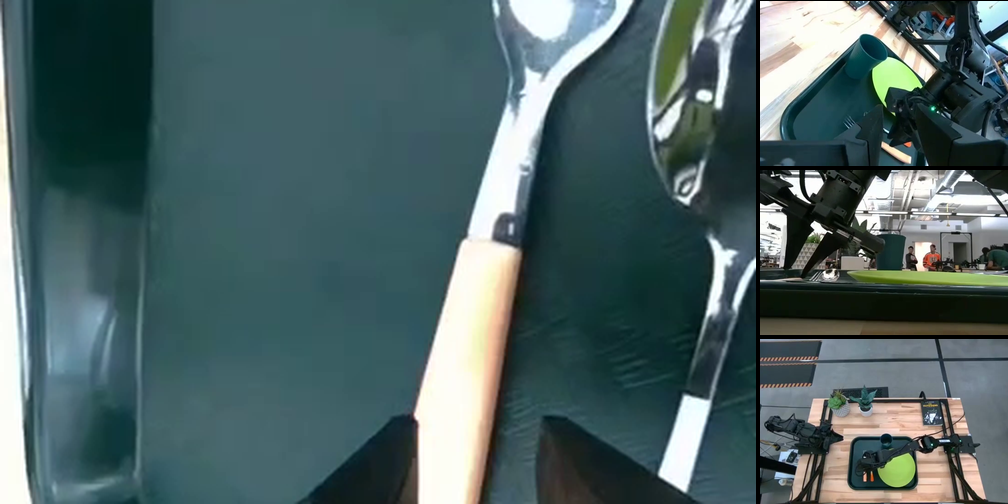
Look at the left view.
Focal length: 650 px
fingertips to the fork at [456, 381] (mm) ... 13
